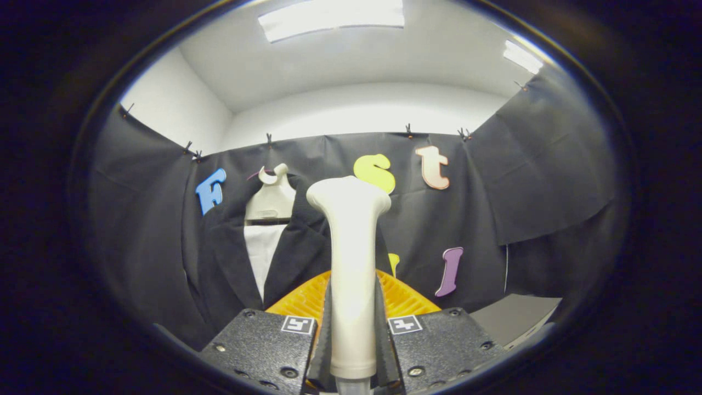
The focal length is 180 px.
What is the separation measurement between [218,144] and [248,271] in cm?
229.0

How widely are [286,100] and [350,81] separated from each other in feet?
2.702

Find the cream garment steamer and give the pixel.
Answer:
(351, 274)

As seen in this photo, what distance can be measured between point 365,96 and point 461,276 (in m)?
1.978

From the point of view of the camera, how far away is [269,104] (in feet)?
5.756

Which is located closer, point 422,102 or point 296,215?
point 296,215

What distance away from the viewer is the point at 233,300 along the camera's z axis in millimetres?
213

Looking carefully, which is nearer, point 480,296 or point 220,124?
point 480,296

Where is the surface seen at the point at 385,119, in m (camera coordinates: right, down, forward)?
(0.268, -0.828, 1.427)

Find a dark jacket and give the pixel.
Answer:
(231,258)

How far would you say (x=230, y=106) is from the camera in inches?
65.11

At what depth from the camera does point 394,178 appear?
2.772ft

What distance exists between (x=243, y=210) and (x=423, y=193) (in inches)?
29.94

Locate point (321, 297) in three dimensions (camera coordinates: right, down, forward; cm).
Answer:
(-2.3, 7.4, 9.8)

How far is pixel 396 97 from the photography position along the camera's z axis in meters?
1.534

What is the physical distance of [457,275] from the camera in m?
0.741

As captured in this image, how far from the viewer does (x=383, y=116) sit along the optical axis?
1.445 m

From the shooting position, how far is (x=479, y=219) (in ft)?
2.545

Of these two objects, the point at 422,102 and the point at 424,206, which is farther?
the point at 422,102

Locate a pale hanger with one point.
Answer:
[271, 197]
